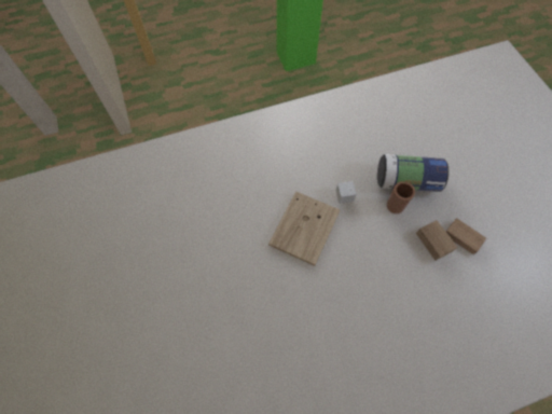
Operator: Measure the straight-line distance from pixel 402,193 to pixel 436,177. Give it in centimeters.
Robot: 6.7 centimetres
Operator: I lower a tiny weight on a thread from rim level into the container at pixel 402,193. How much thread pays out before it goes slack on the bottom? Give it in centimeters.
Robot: 5.7 centimetres
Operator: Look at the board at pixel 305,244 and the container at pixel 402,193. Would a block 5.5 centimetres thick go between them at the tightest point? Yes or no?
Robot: Yes
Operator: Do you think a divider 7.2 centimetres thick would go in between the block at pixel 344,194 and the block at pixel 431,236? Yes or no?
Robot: Yes
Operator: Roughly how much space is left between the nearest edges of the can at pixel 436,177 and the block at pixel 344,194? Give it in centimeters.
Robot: 5.1 centimetres
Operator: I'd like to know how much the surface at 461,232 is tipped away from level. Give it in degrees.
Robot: 1 deg
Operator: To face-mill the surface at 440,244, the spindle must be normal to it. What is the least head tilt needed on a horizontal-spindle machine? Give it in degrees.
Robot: 89 deg
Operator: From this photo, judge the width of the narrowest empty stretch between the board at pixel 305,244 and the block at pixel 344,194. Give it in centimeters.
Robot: 1.6 centimetres
